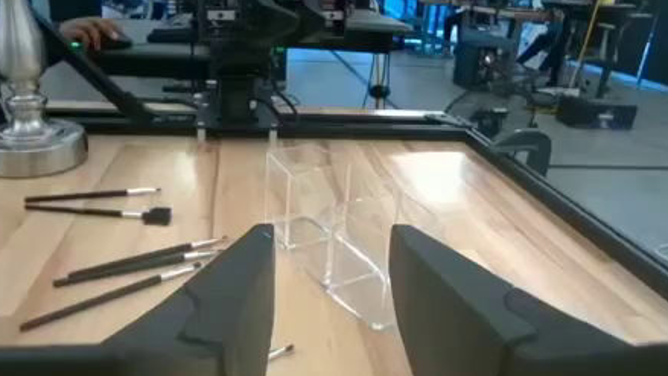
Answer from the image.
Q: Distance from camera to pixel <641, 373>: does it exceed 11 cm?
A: no
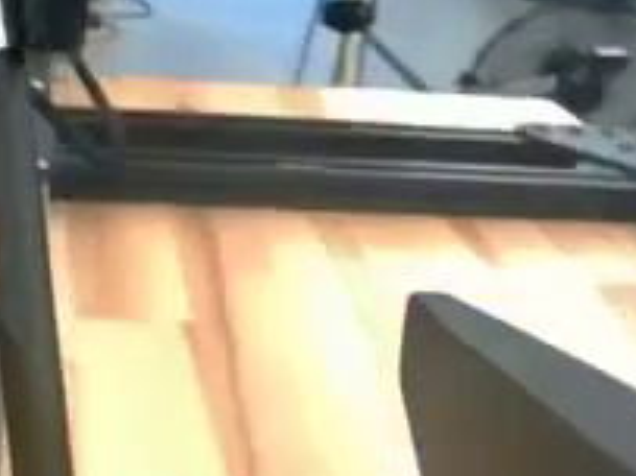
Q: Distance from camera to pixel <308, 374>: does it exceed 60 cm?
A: no
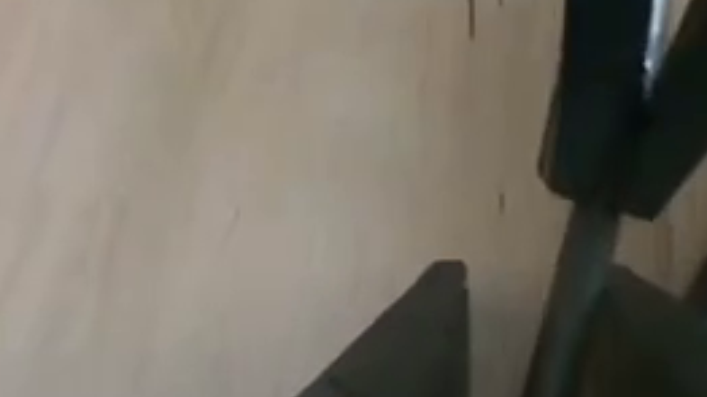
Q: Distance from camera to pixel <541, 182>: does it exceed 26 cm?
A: no
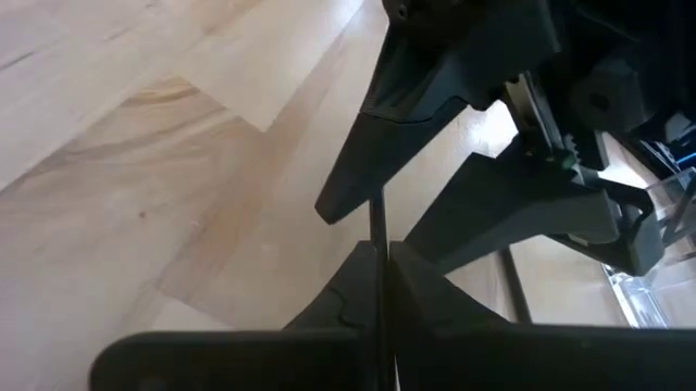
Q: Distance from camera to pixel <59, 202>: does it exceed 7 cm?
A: yes
